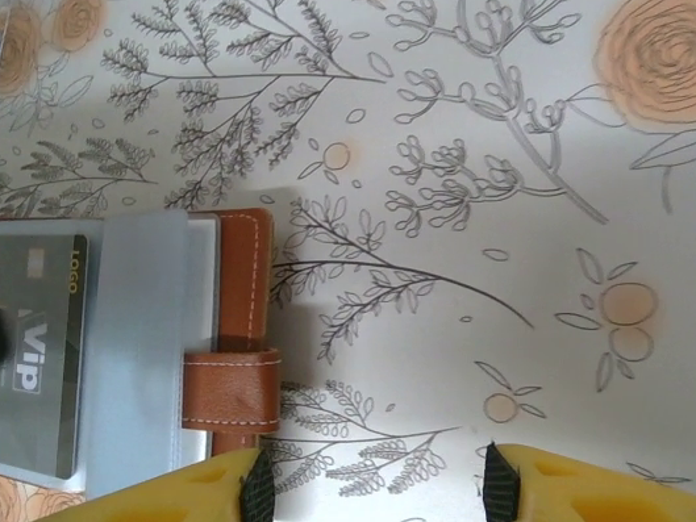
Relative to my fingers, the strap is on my left.
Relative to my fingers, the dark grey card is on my left.
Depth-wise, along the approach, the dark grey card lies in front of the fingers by 0.088 meters.
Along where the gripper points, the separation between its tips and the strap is 0.044 meters.
